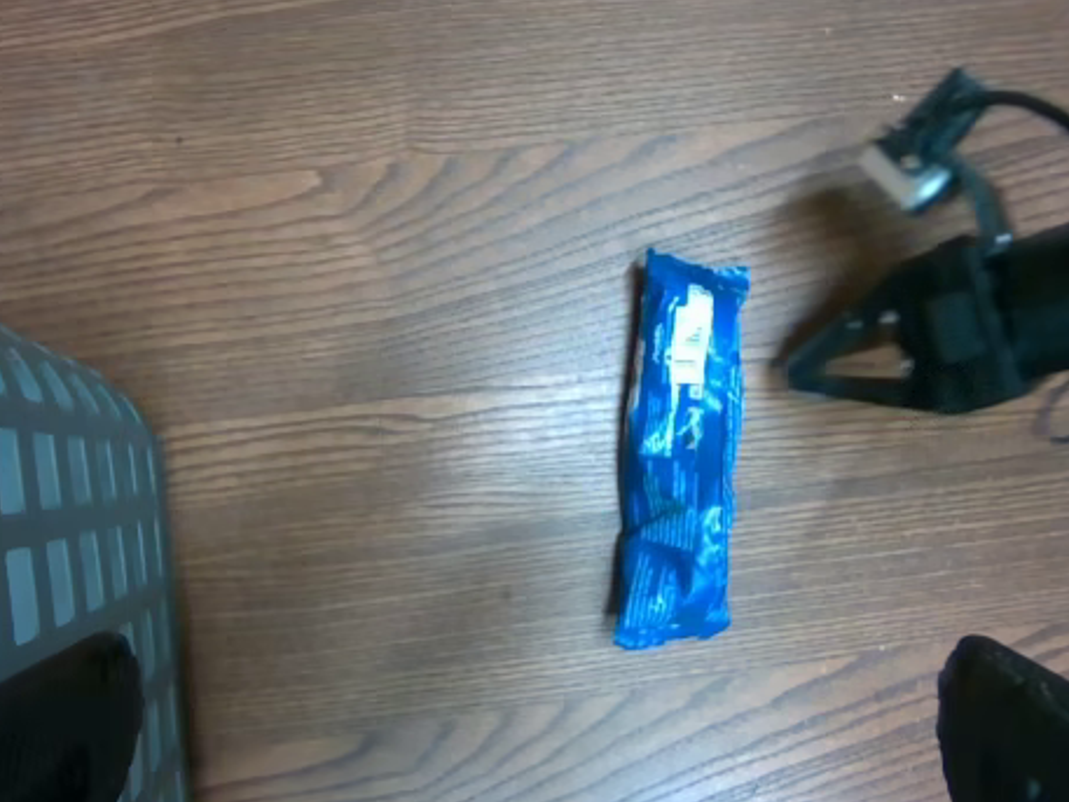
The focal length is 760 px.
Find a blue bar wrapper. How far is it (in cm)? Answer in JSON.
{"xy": [684, 410], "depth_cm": 36.9}
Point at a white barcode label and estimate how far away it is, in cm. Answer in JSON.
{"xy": [695, 314], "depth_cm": 37.4}
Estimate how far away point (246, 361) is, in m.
0.39
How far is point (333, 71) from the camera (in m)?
0.40
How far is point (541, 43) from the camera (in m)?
0.40
